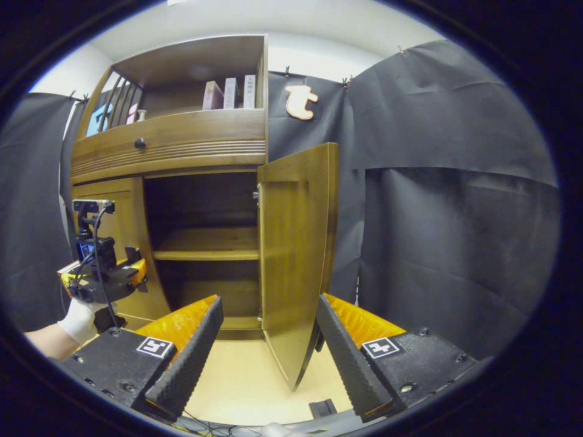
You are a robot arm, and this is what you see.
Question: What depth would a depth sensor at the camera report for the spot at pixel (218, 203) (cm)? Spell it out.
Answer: seventy-four centimetres

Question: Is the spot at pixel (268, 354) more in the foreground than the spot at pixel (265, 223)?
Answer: no

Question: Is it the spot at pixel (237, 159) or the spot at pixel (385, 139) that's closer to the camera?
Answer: the spot at pixel (237, 159)

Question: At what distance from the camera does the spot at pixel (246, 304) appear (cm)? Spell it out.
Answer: sixty-three centimetres

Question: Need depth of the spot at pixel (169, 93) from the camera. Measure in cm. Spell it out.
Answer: fifty-nine centimetres

